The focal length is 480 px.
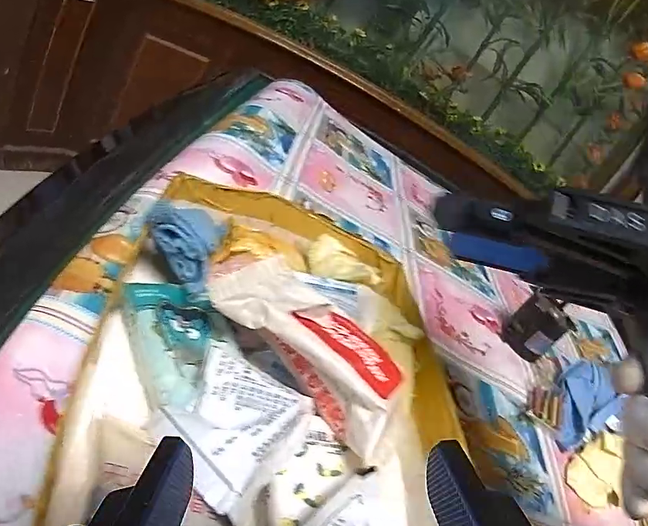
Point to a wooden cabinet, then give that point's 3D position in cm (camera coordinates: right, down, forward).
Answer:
[69, 32], at (-77.3, -75.3, 121.2)

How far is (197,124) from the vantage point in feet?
1.559

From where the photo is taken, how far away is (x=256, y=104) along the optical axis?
1.924 feet

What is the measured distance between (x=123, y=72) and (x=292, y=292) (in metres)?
1.413

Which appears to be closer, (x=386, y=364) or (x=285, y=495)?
(x=285, y=495)

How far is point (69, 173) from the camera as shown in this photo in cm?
32.4

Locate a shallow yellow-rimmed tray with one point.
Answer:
(439, 399)

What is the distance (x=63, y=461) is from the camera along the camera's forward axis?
15.7cm

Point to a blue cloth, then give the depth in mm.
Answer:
(181, 243), 249 mm

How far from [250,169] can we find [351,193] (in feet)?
0.476

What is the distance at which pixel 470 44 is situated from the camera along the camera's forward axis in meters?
1.375

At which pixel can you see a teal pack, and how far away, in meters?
[170, 341], 0.218 meters

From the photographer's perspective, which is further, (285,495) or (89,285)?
(89,285)

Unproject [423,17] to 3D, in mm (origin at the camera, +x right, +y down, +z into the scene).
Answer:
(310, -781, 1336)

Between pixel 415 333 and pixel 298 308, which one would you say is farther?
pixel 415 333

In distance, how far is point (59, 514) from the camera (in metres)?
0.136

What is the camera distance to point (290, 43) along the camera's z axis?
4.307ft

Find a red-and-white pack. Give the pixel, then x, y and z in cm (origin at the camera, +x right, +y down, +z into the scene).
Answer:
(348, 355), at (1.2, 4.4, 22.3)

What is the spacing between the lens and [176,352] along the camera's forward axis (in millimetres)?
215

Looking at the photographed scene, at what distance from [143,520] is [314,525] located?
115mm

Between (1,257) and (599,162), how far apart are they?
1.821m

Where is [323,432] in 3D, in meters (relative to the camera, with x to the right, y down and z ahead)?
(0.000, 0.083, 0.225)
